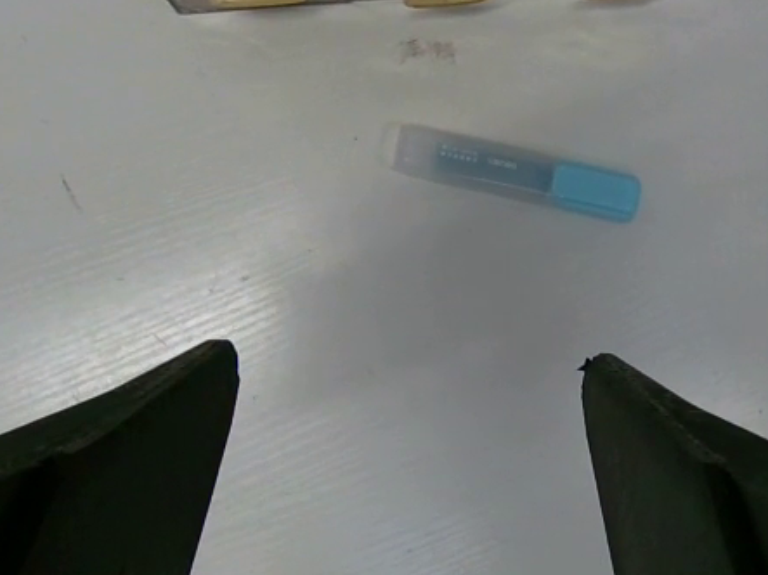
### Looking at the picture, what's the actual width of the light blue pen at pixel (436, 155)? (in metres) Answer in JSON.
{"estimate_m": 0.022}

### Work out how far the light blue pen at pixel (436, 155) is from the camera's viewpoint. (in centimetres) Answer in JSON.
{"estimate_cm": 30.8}

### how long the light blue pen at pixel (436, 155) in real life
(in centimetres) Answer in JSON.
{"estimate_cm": 11.8}

